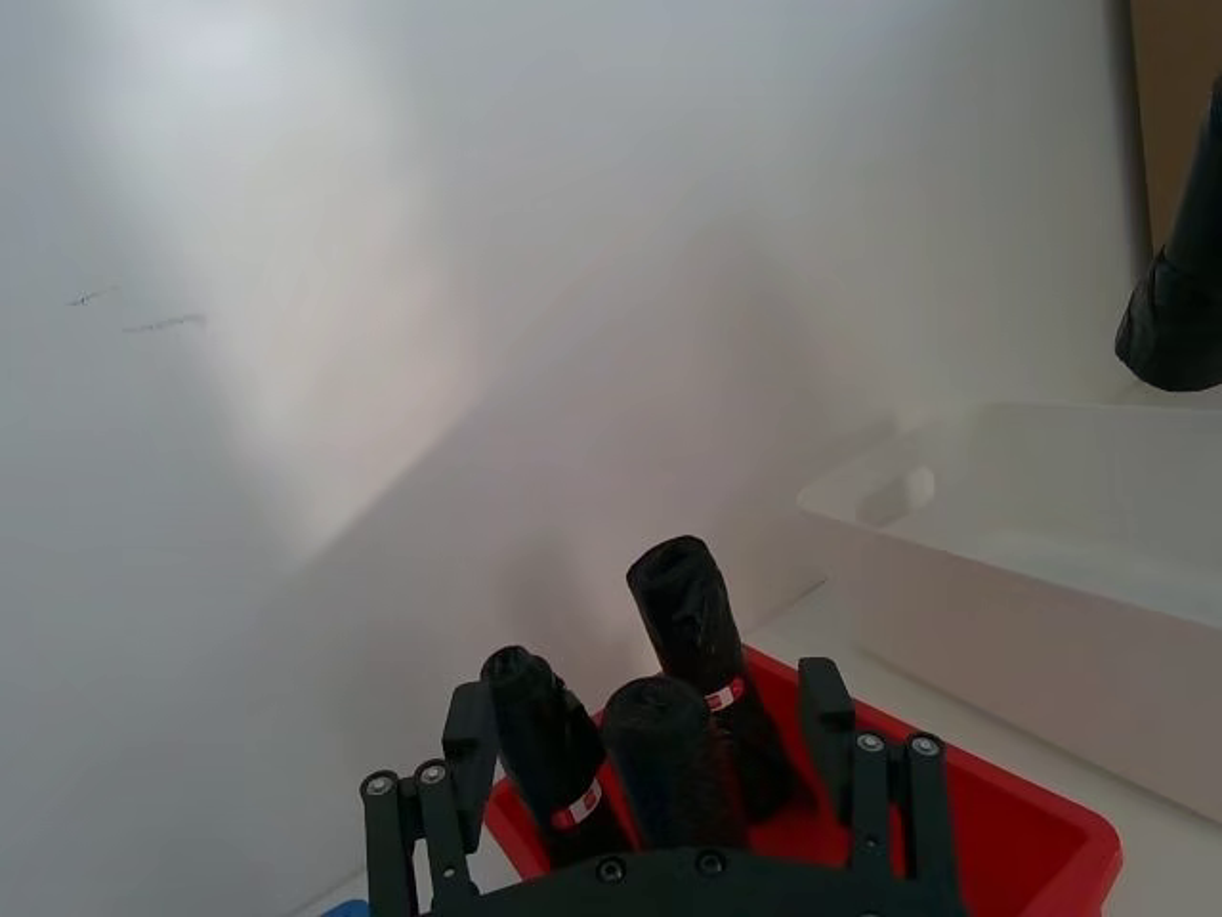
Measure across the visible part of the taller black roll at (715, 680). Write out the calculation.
True size ≈ 15.9 cm
Edges: (660, 543), (769, 815)
Size in pixels = √((769 − 660)² + (815 − 543)²) = 293 px
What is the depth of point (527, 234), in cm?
47.8
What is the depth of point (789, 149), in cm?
56.3
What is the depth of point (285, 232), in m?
0.415
